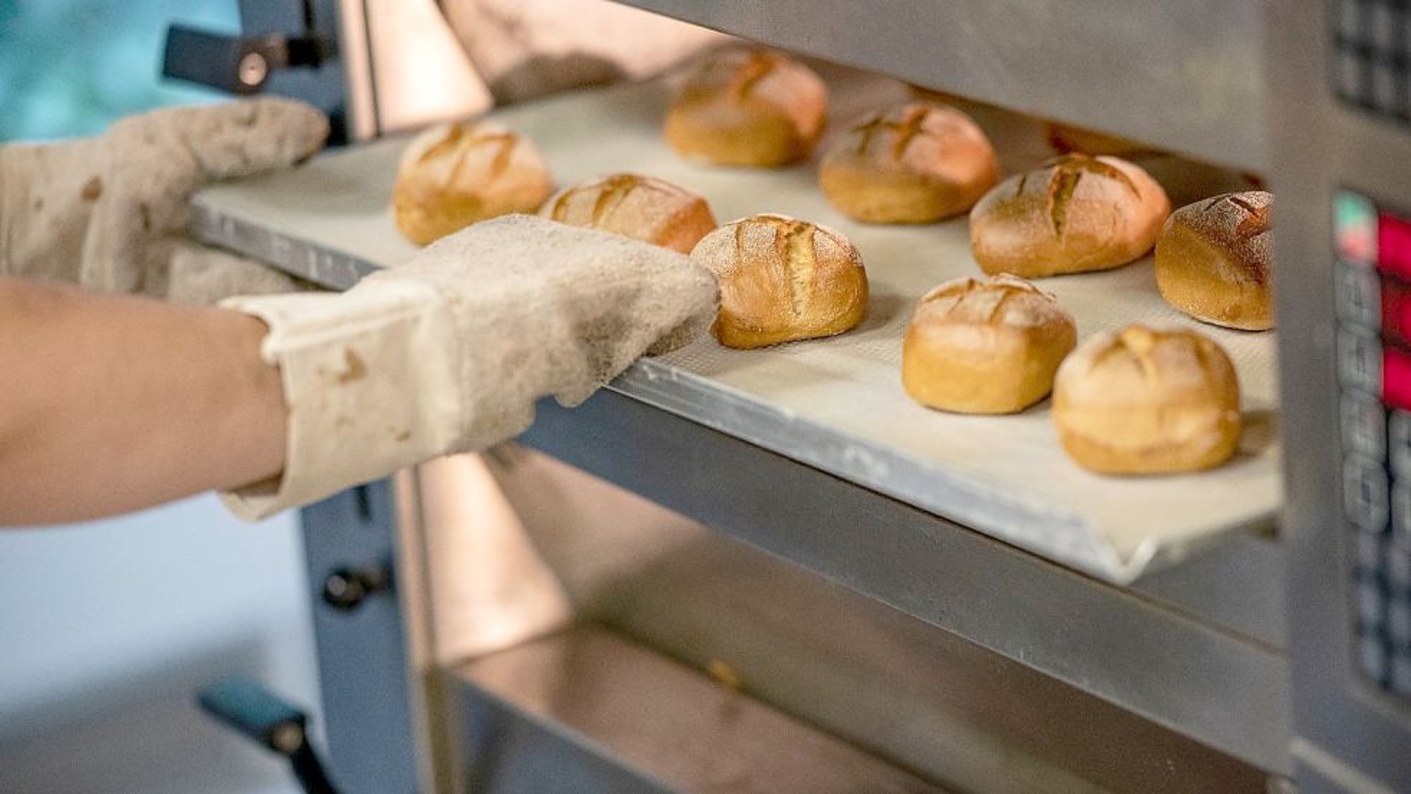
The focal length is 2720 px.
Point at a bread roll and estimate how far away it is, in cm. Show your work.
Pixel: (1068, 218)
Edge pixels: (971, 237), (1167, 200)
Apparent size = √((1167 − 971)² + (237 − 200)²) = 199 px
Real size ≈ 11.3 cm
Depth = focal length × real size ÷ apparent size = 2720 × 11.3 ÷ 199 = 154.5 cm
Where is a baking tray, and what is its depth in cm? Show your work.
Pixel: (840, 371)
Edge pixels: (211, 190), (1279, 483)
Apparent size = √((1279 − 211)² + (483 − 190)²) = 1107 px
Real size ≈ 57.9 cm
Depth = focal length × real size ÷ apparent size = 2720 × 57.9 ÷ 1107 = 142.3 cm
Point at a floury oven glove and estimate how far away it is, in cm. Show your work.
Pixel: (464, 349)
Edge pixels: (227, 496), (688, 263)
Apparent size = √((688 − 227)² + (496 − 263)²) = 517 px
Real size ≈ 26.5 cm
Depth = focal length × real size ÷ apparent size = 2720 × 26.5 ÷ 517 = 139.4 cm
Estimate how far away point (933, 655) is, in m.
1.653
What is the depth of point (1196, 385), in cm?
127.1
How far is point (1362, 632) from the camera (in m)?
1.179
